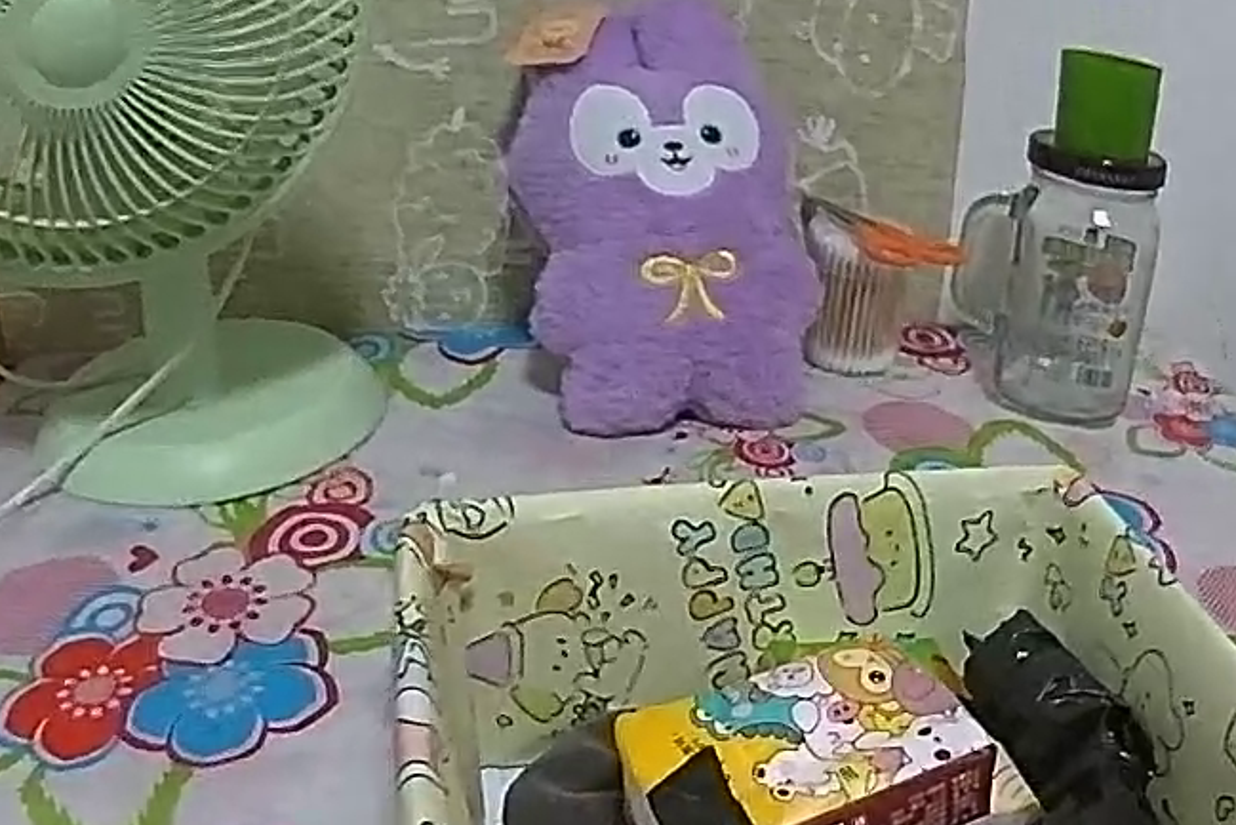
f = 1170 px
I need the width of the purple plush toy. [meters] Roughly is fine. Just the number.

0.12

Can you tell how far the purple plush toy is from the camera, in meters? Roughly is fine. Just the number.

0.52

